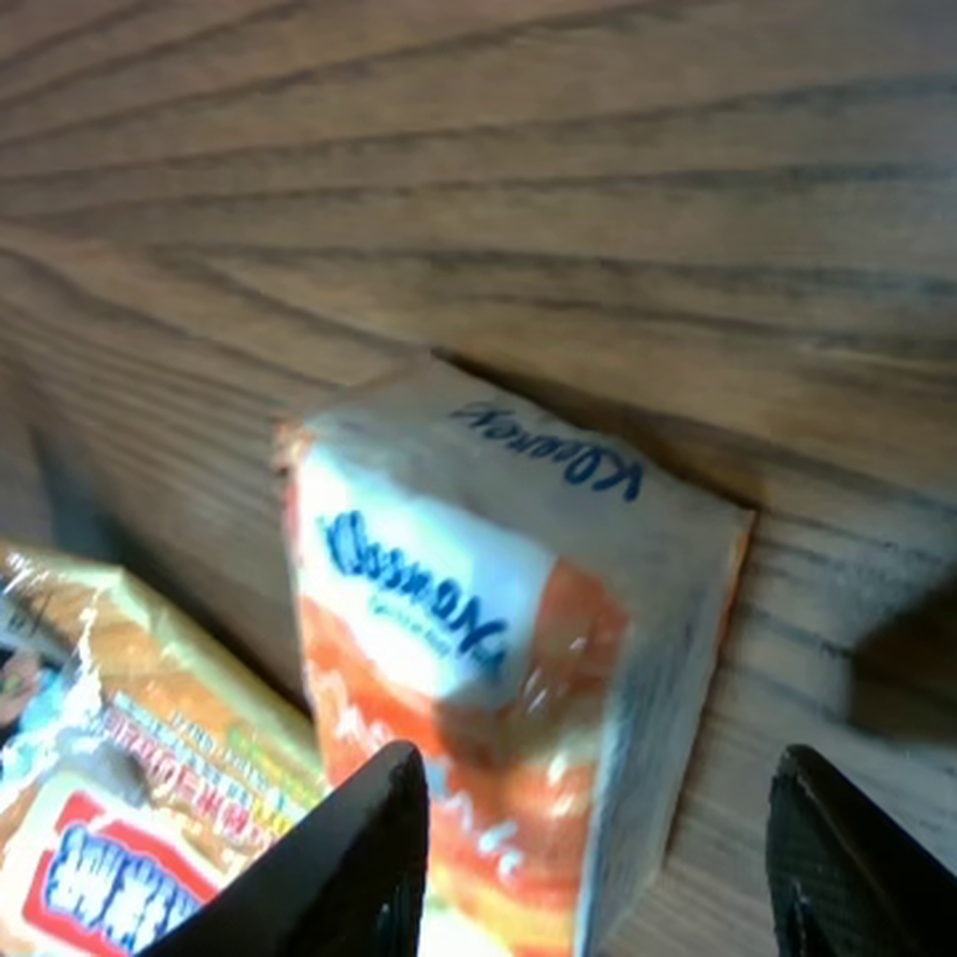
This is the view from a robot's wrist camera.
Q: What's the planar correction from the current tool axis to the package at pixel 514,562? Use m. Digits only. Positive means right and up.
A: (-0.008, 0.026)
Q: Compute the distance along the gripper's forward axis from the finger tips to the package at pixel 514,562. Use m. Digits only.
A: 0.005
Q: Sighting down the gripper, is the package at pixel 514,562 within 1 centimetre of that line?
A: no
